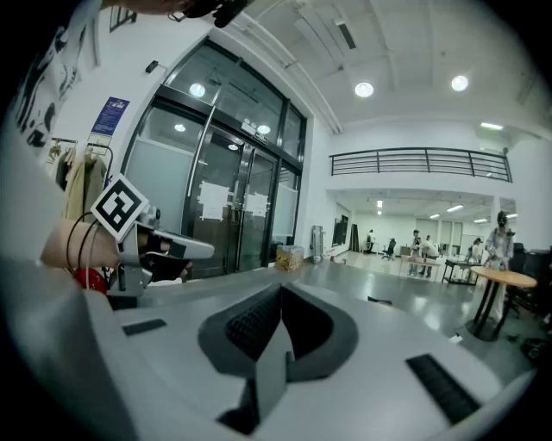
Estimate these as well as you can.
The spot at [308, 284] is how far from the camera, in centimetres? 226.3 cm, roughly.
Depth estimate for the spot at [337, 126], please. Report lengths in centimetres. About 416.7 cm from the camera.
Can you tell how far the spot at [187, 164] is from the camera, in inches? That's 63.5 in.
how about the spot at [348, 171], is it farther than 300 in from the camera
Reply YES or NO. NO.
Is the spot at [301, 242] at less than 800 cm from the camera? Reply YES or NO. YES.
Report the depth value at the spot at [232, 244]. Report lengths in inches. 90.0 in, roughly.
